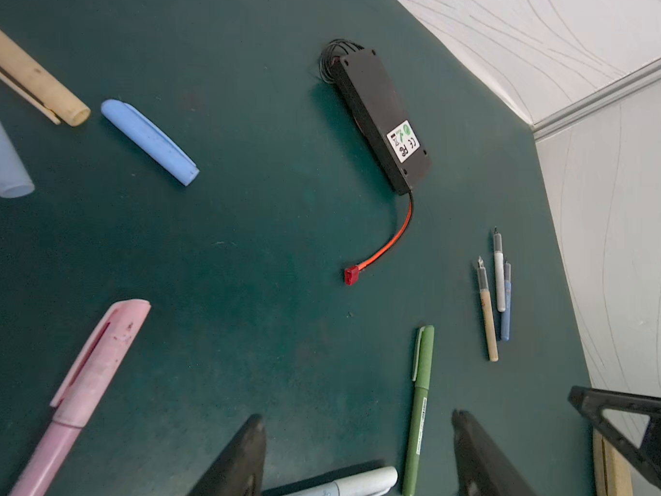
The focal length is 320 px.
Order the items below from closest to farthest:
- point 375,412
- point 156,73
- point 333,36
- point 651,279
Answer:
1. point 156,73
2. point 375,412
3. point 333,36
4. point 651,279

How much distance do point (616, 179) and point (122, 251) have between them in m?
0.843

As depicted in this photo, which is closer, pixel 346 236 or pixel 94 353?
pixel 94 353

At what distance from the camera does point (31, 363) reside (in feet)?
0.529

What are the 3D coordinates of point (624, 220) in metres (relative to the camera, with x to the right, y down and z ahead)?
(0.591, -0.052, 0.605)

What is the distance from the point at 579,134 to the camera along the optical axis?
69.5 cm

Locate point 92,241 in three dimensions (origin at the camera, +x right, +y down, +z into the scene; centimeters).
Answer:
(-12.7, -0.3, 18.6)

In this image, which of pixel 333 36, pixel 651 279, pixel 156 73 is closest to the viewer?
pixel 156 73

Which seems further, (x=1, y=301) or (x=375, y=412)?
(x=375, y=412)

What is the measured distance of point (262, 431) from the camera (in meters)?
0.096

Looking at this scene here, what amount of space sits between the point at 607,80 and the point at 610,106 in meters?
0.055

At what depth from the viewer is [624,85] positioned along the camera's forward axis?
620 mm

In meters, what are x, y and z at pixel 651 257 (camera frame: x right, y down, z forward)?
(0.606, 0.017, 0.565)

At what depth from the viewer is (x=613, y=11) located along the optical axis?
0.495 meters

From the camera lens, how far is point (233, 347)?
0.215 metres

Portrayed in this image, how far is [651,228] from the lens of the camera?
0.571 meters

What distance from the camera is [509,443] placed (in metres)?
0.371

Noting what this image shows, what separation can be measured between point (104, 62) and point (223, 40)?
0.092 metres

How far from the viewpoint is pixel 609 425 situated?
0.745ft

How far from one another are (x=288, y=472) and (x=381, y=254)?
7.15 inches

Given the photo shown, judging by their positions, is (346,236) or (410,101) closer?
(346,236)

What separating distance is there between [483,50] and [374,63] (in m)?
0.357

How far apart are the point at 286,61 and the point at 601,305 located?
72.0 centimetres
